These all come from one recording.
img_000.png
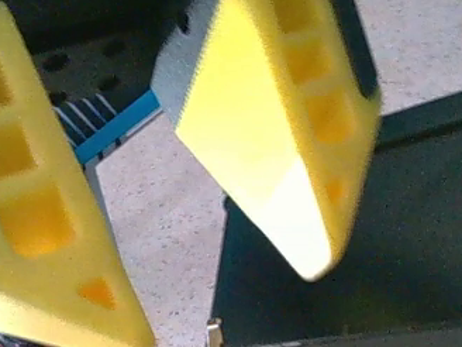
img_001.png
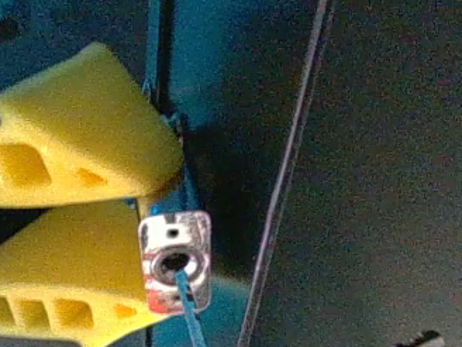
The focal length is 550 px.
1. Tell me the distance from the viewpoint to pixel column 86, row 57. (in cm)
From the viewpoint of this photo, pixel column 86, row 57 is 12.9 cm away.
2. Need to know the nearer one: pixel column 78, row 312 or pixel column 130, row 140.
Between pixel column 130, row 140 and pixel column 78, row 312, the nearer to the camera turns out to be pixel column 130, row 140.
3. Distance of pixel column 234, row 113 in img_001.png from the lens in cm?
The z-distance from the camera to pixel column 234, row 113 in img_001.png is 11.5 cm.
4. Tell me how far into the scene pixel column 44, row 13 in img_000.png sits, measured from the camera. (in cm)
The z-distance from the camera to pixel column 44, row 13 in img_000.png is 12.5 cm.
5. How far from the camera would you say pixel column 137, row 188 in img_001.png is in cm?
From where the picture was taken, pixel column 137, row 188 in img_001.png is about 11.6 cm away.
